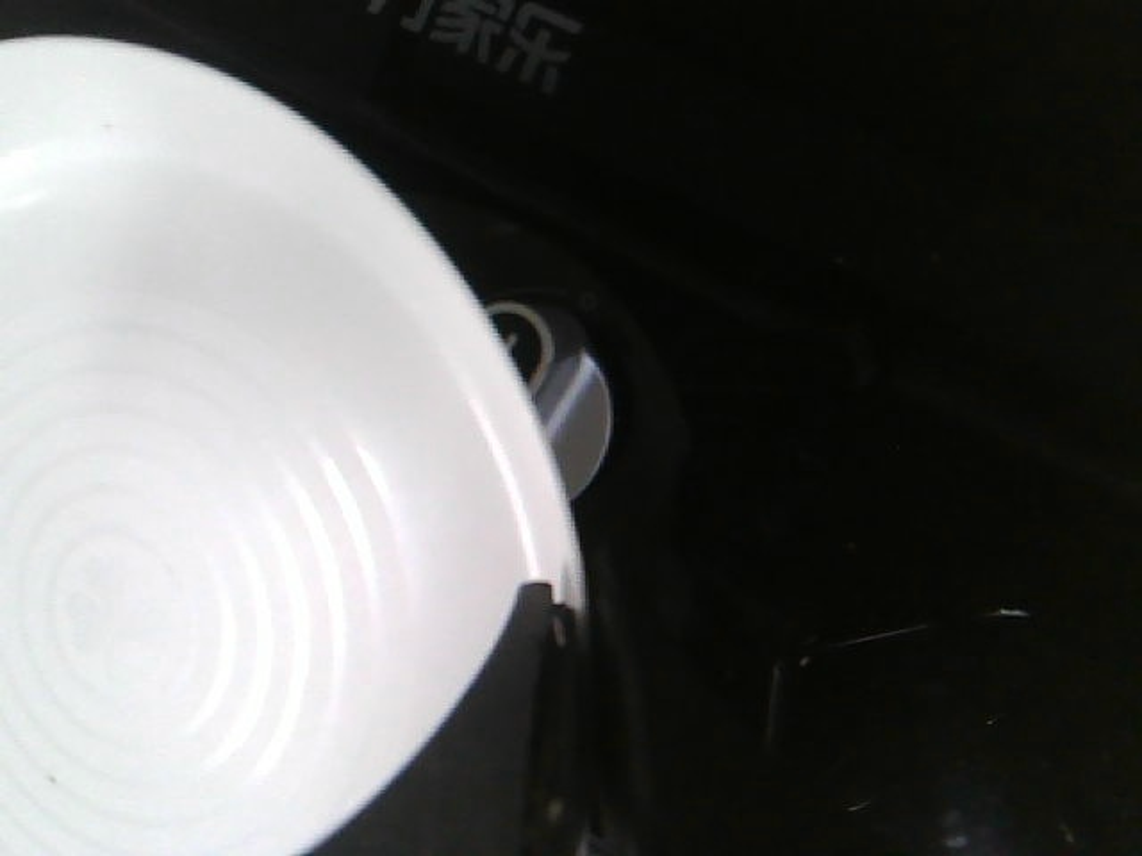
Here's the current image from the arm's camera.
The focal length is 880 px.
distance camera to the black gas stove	16.6cm
